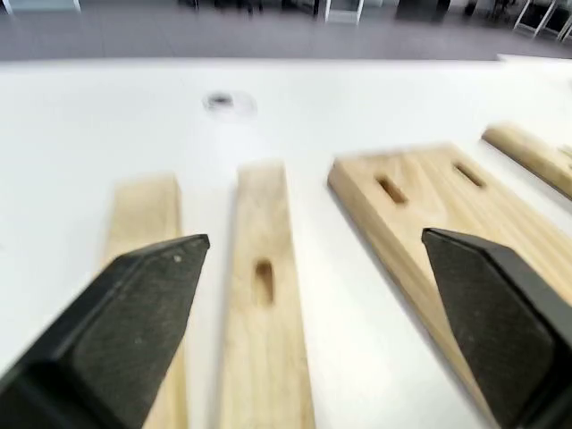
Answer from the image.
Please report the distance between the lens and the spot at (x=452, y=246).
~7.9 cm
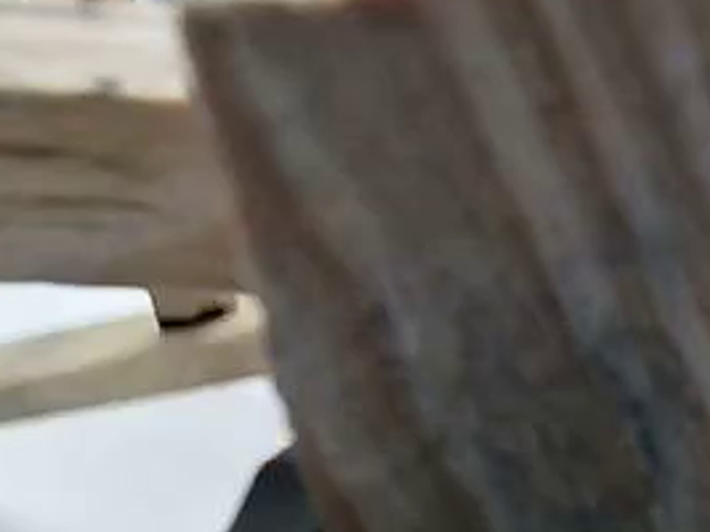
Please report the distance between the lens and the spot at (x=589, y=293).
~5.4 cm
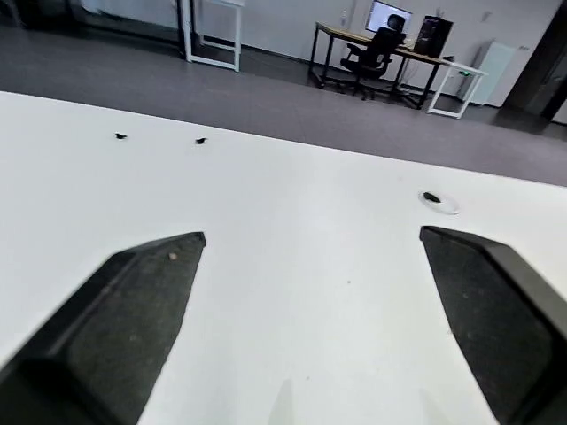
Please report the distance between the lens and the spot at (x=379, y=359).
~21.8 cm
